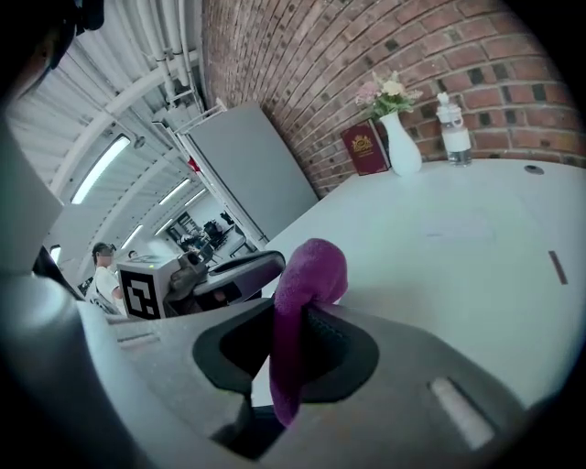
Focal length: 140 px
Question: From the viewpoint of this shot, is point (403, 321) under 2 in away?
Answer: No.

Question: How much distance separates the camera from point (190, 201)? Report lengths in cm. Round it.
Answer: Approximately 435 cm.

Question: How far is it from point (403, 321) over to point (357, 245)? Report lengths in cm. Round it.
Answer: Approximately 18 cm.

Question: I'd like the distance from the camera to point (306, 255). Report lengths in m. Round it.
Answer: Approximately 0.11 m.

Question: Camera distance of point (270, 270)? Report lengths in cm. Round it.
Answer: Approximately 15 cm.

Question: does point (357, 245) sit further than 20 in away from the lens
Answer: No.

